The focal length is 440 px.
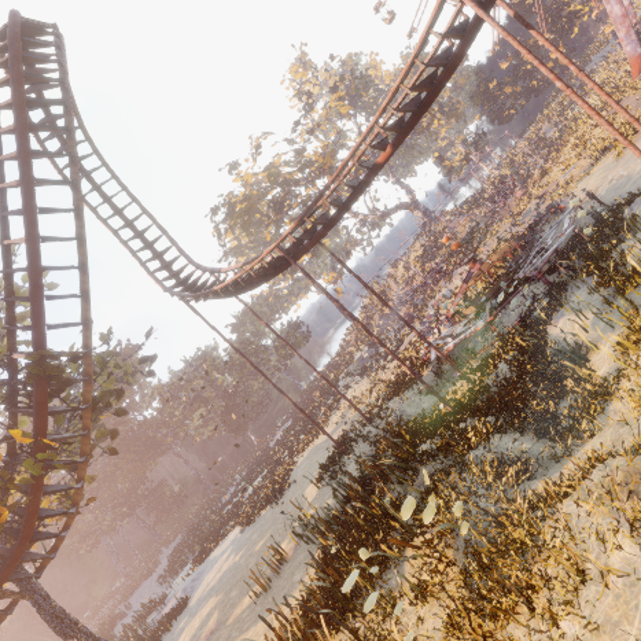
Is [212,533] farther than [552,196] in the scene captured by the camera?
Yes

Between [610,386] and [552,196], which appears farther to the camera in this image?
[552,196]

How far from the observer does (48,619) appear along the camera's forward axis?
1658 cm

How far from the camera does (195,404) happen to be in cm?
6958

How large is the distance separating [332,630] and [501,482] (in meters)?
5.44

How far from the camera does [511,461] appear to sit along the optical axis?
1053cm

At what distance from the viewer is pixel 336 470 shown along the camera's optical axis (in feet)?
74.4

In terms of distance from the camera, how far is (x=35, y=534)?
52.8 feet

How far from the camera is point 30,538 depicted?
52.2 ft

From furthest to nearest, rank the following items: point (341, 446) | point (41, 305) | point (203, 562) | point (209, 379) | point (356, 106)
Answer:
point (209, 379)
point (356, 106)
point (203, 562)
point (341, 446)
point (41, 305)

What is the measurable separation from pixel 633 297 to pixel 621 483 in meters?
7.96

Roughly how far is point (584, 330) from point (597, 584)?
966cm

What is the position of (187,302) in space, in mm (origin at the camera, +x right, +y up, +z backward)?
(-6731, 1052, -23285)

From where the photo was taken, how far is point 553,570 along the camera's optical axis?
258 inches

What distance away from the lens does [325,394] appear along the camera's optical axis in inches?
1905

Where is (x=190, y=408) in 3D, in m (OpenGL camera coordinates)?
(-19.12, -12.71, -69.39)

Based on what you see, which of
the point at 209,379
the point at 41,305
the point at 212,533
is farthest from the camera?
the point at 209,379

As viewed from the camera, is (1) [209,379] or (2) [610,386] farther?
(1) [209,379]

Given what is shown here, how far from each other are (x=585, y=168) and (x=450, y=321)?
17.7 metres

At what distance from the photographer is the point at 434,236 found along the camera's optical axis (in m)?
52.4

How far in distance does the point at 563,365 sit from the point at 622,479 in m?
6.85

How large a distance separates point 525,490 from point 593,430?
10.9 ft

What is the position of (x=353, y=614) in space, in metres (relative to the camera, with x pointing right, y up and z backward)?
(0.86, -6.87, -11.12)
